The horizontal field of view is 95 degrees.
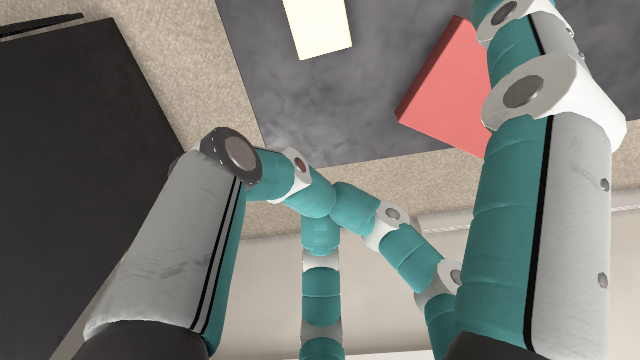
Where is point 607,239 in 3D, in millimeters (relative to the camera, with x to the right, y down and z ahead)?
(42, 9, 43)

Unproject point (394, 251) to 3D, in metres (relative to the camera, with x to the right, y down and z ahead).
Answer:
(0.029, 0.028, 0.115)

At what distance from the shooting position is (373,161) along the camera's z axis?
106.4cm

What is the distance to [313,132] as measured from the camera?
1.292ft

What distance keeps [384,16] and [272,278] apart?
39.58 inches

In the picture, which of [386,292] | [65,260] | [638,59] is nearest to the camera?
[638,59]

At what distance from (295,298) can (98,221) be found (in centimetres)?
63.8

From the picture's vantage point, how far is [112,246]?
701mm

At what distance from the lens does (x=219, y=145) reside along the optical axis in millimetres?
71

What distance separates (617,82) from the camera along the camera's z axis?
1.137 feet

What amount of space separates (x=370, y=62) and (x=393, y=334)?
2.654 ft

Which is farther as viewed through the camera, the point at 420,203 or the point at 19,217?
the point at 420,203

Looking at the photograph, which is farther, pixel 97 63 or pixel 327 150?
pixel 97 63

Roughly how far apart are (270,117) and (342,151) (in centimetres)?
10.8

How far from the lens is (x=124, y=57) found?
2.724ft

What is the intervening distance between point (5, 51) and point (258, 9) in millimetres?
562

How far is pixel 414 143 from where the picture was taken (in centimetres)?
40.0

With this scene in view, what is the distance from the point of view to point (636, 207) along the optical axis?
1.046m

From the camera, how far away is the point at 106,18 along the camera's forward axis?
78.7 centimetres

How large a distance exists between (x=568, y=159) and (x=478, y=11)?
0.213ft

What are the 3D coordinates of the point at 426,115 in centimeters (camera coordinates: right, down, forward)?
(12.5, -7.6, 34.4)

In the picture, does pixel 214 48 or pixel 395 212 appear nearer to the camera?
pixel 395 212

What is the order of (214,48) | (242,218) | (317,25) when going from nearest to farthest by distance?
(242,218)
(317,25)
(214,48)
